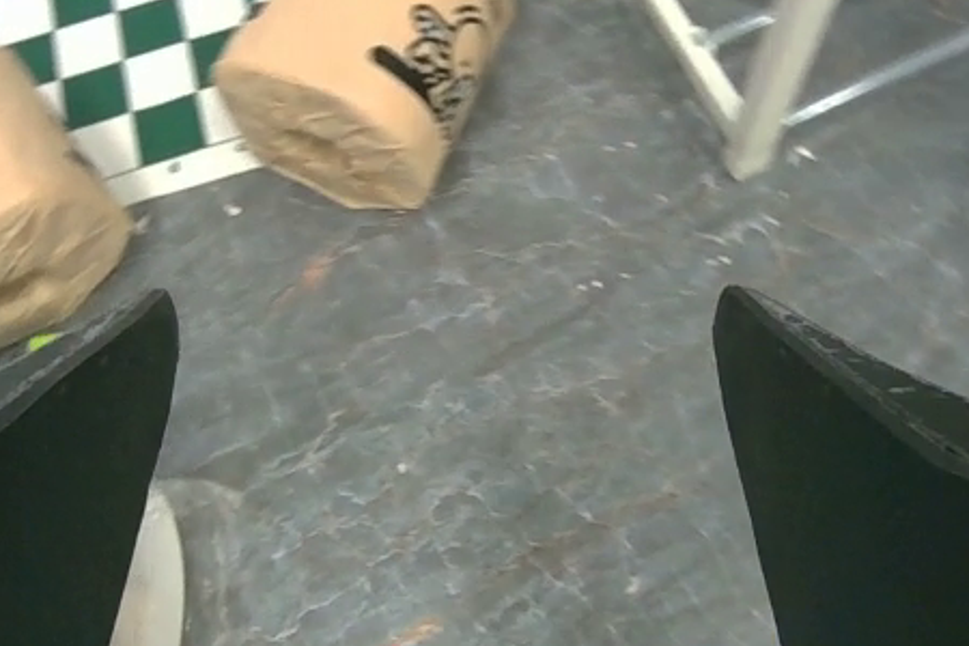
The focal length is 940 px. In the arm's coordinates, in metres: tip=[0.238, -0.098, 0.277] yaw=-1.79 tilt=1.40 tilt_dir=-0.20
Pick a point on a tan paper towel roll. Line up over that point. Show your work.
Tan paper towel roll: at (352, 72)
Going straight down, the gripper lands at: (518, 565)
Error right in the image ≈ -0.058 m
Error up in the image ≈ 0.178 m
Image right, in the arm's axes = (cos(yaw), sin(yaw)) = (cos(-1.79), sin(-1.79)) = (-0.217, -0.976)
Image up, in the arm's axes = (-sin(yaw), cos(yaw)) = (0.976, -0.217)
Move = error right × image right + error up × image up = -0.058 × (-0.217, -0.976) + 0.178 × (0.976, -0.217) = (0.186, 0.018) m
Target = tip + move = (0.238, -0.098) + (0.186, 0.018) = (0.424, -0.080) m
Length of the move = √(0.186² + 0.018²) = 0.187 m
Lined up to begin with (within 0.02 m)? 0.187 ≥ 0.02, so no
